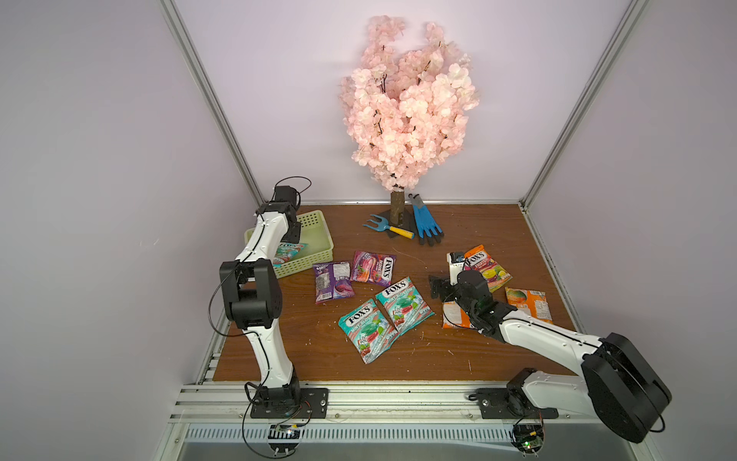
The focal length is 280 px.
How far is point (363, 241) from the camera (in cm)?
111.0
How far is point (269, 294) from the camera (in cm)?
53.0
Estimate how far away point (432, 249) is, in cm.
107.9
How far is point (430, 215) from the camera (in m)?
1.174
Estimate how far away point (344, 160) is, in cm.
75.2
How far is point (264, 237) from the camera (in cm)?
59.9
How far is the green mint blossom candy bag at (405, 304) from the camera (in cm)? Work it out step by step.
Edge pixels: (394, 284), (416, 323)
Real size ≈ 14.5 cm
Apparent size = √((416 - 394)² + (323 - 284)²) = 45 px
Depth = focal length · real size / apparent size = 280 · 14.5 / 45 = 90.2 cm
